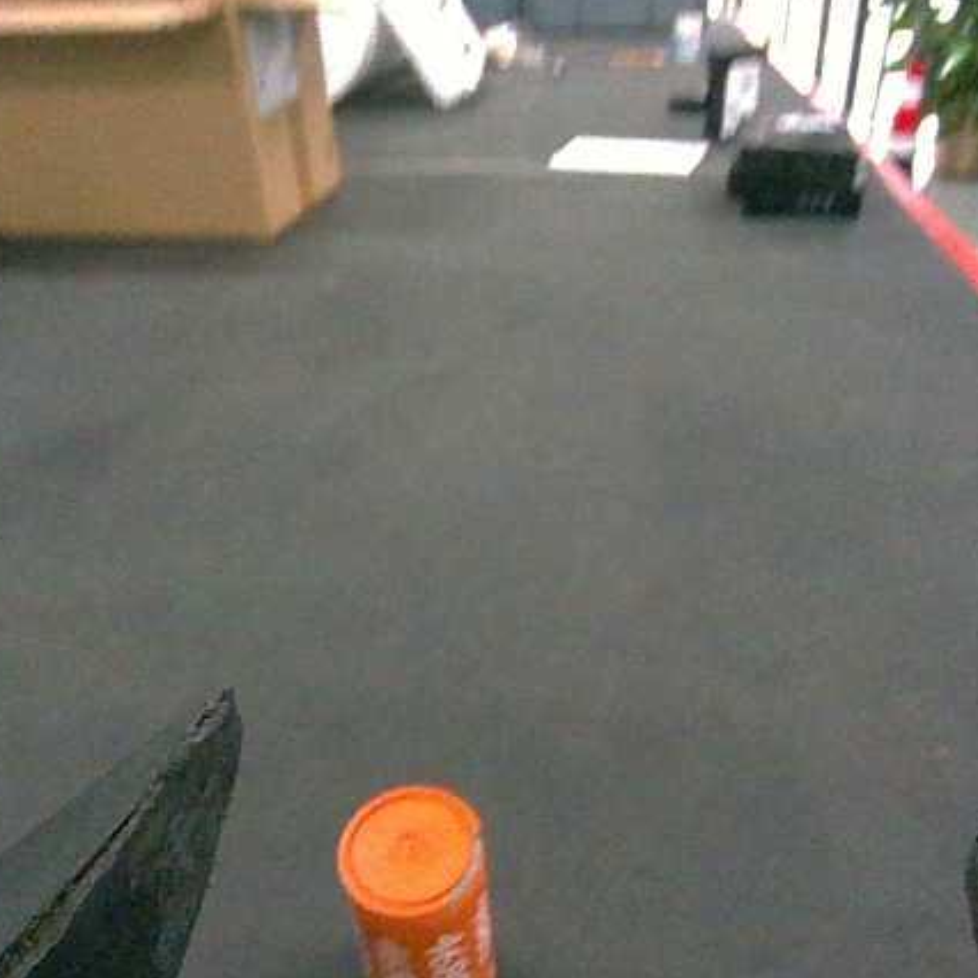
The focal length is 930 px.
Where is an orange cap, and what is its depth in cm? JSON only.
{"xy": [416, 912], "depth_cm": 27.6}
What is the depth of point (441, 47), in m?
1.766
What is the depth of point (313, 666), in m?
0.483
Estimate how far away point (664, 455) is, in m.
0.658
